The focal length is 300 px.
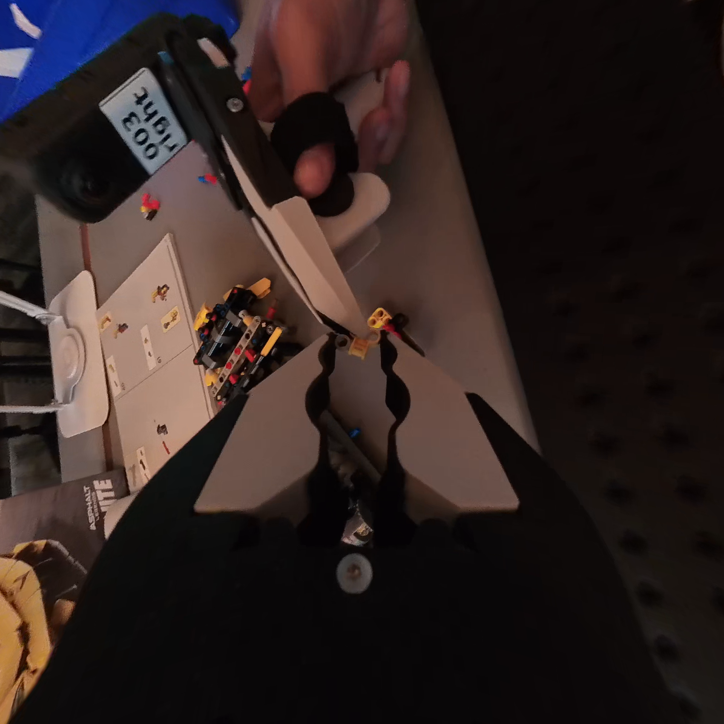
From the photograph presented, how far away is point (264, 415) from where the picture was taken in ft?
0.282

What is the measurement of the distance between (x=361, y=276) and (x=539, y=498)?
186 millimetres

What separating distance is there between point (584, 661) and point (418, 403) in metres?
0.059

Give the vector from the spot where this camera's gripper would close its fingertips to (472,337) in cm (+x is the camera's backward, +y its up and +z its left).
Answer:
(-3.3, 0.0, -6.7)

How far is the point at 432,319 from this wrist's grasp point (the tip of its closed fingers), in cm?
6.6

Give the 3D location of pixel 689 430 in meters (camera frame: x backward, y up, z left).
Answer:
(-0.125, -0.028, -0.135)

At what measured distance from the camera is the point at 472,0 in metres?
0.168

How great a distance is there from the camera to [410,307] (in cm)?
20.5

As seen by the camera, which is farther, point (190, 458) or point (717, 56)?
point (717, 56)

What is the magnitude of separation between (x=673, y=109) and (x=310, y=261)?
165 mm

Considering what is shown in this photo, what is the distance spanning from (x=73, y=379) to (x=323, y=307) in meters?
0.510

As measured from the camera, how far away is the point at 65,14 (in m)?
0.241

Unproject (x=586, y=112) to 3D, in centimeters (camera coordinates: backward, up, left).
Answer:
(-14.2, 11.7, -10.5)

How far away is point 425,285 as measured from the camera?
7.86 inches

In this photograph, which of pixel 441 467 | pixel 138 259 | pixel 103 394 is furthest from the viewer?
pixel 103 394

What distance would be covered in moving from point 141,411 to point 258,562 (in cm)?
39.6

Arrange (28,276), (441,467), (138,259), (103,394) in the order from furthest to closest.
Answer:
1. (28,276)
2. (103,394)
3. (138,259)
4. (441,467)

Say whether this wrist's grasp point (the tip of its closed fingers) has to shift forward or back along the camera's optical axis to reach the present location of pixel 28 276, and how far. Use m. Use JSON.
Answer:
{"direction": "forward", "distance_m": 1.786}

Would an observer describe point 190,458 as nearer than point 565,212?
Yes

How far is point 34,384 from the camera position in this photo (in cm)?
201.2

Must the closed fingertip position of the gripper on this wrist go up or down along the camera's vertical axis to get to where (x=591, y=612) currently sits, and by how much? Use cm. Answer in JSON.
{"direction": "down", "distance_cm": 5.4}

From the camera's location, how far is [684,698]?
124 millimetres

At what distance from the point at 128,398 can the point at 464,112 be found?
445mm

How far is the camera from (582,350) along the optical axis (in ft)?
0.468

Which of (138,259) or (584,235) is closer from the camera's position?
(584,235)

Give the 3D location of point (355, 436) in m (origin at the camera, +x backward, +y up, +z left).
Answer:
(-0.225, -0.055, 0.005)

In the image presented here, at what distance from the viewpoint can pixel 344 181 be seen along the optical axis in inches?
5.50
